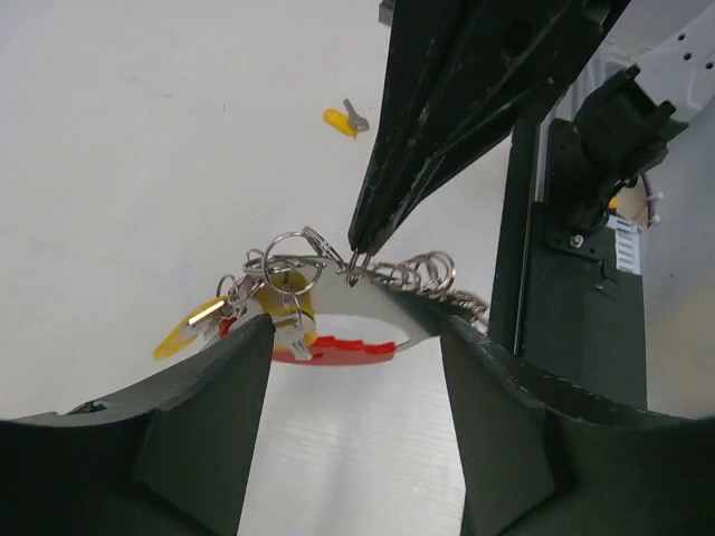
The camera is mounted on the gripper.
State whether the fingertips appear to the right or left of the yellow tag at (333, 116) in the image. -> right
gripper goes 16 cm forward, fingertips past the silver key at (359, 123)? (yes/no) -> No
Along the gripper's pointing axis, does a displacement of 80 cm bring the fingertips beyond the plane level with the yellow tag at (333, 116)? (yes/no) -> Yes
